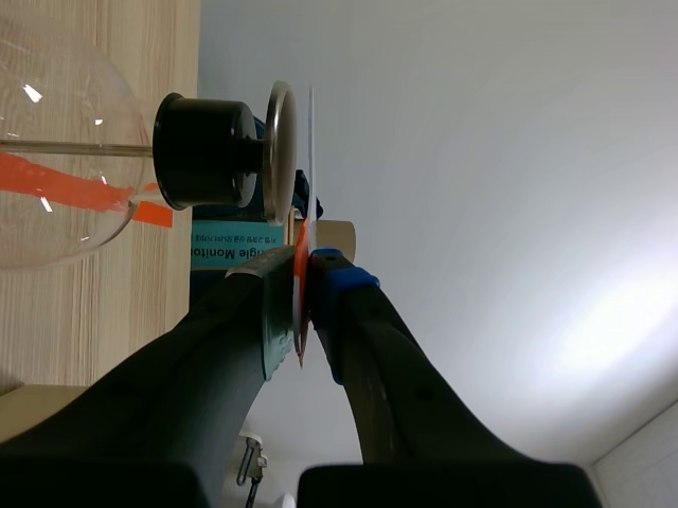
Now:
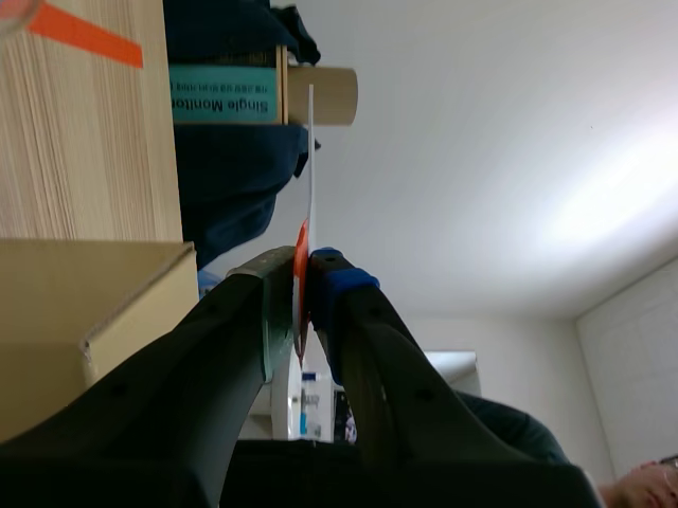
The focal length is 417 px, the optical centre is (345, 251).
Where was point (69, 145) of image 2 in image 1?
[104, 298]
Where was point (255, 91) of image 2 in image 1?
[265, 241]
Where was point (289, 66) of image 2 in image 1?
[295, 219]
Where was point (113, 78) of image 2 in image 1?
[148, 239]
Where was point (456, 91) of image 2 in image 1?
[444, 236]
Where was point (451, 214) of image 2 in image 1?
[448, 349]
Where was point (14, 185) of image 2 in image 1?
[56, 336]
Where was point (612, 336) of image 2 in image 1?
[635, 484]
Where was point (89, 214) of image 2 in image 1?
[110, 358]
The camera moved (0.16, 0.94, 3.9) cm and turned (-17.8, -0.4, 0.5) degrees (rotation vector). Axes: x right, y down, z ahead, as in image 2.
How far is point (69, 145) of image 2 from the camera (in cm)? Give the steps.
Same point in image 1: (104, 298)
Lens distortion: small
Corrected for the turn = (104, 298) rotated by (17.8, 0.4, -0.5) degrees = (105, 169)
Parallax in x = 105 - 69 = 36 px
Pixels from centre = 105 - 345 = -240 px
Depth = (focal length * move right - pixels from centre * move ahead) / parallax = (417 * 0.16 - (-240) * 3.9) / 36 = (66.72 - (-936)) / 36 = 1002.72 / 36 = 27.9 cm
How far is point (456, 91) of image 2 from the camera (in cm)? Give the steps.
Same point in image 1: (444, 236)
Lens distortion: small
Corrected for the turn = (444, 236) rotated by (17.8, 0.4, -0.5) degrees = (453, 99)
Parallax in y = 99 - 91 = 8 px, too small to triangulate
Estimated depth: about 106.1 cm
